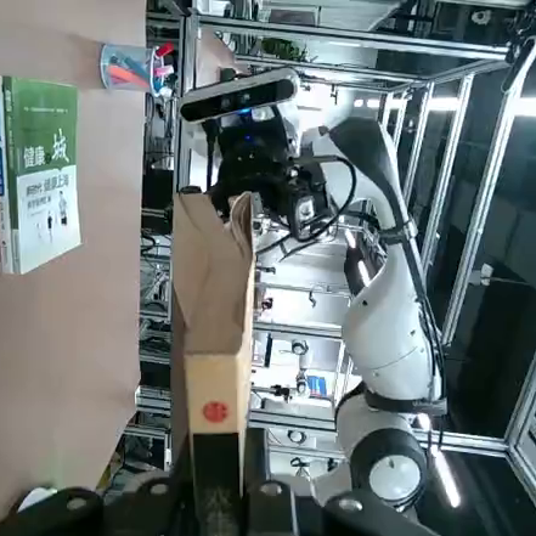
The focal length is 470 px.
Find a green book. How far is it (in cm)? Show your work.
Pixel: (41, 108)
Edge pixels: (40, 82), (44, 263)
Size in the image = sqrt((44 - 40)**2 + (263 - 82)**2) = 181 px
Actual size ~ 23.6 cm
Distance from the camera = focal length * actual size / size in the image = 470 * 23.6 / 181 = 61.3 cm
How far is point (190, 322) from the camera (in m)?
0.10
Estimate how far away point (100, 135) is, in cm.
91.5
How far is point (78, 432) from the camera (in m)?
0.99
